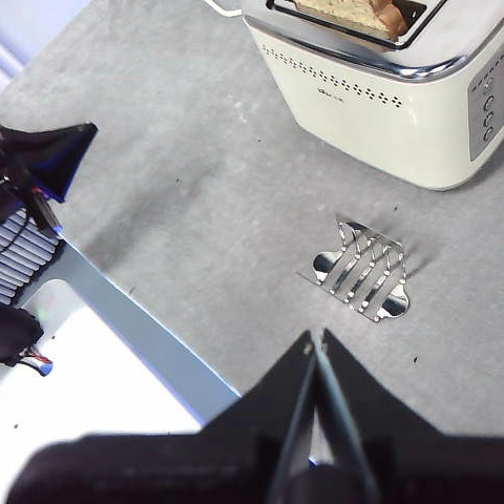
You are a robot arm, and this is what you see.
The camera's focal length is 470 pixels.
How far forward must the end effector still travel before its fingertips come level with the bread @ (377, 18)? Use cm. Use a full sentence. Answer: In the pointing direction, the distance still to close between the jaws and the bread @ (377, 18) is 30.6 cm.
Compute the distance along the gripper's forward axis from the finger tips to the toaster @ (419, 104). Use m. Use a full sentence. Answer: Ignoring sideways offset, the toaster @ (419, 104) is ahead of the fingertips along the gripper's axis by 0.288 m.
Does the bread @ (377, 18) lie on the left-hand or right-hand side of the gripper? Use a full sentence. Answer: From the hand's current position, the bread @ (377, 18) is to the right.
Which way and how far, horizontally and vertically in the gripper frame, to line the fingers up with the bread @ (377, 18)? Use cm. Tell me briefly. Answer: Move the gripper 4.7 cm right and 10.7 cm up.
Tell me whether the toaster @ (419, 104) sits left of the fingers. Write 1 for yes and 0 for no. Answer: 0
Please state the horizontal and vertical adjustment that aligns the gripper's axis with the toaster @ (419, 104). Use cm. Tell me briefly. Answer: It's 8.1 cm right and 4.4 cm up.
